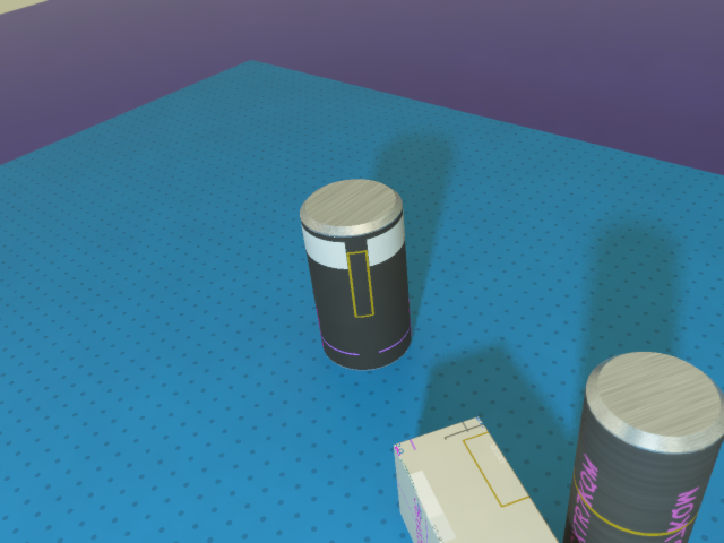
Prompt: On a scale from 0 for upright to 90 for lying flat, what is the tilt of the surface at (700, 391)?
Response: 90 deg

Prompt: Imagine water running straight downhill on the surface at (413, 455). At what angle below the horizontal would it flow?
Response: 0 deg

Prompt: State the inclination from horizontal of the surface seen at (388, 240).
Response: 90 deg

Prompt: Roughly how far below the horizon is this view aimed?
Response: 36 deg

